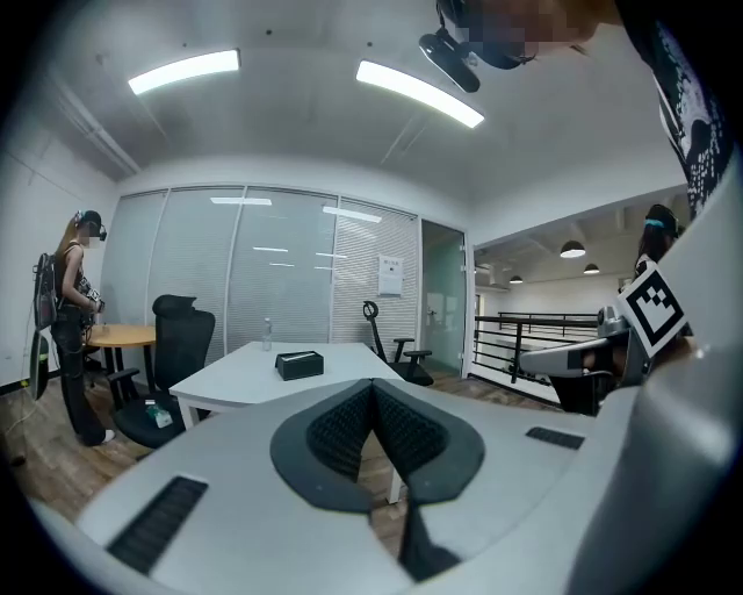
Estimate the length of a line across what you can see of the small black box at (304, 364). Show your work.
True span ≈ 21.9 cm
Opposite edges: (276, 367), (323, 363)
Span in pixels = sqrt((323 - 276)^2 + (367 - 363)^2) = 47 px
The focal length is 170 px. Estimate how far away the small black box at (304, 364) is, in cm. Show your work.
Depth = focal length * true span / span in pixels = 170 * 21.9 / 47 = 79.2 cm
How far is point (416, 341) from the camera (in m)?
2.113
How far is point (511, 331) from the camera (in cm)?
233.6
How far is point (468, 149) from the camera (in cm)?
217.6
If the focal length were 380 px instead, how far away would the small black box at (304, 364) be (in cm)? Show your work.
Depth = focal length * true span / span in pixels = 380 * 21.9 / 47 = 177.1 cm
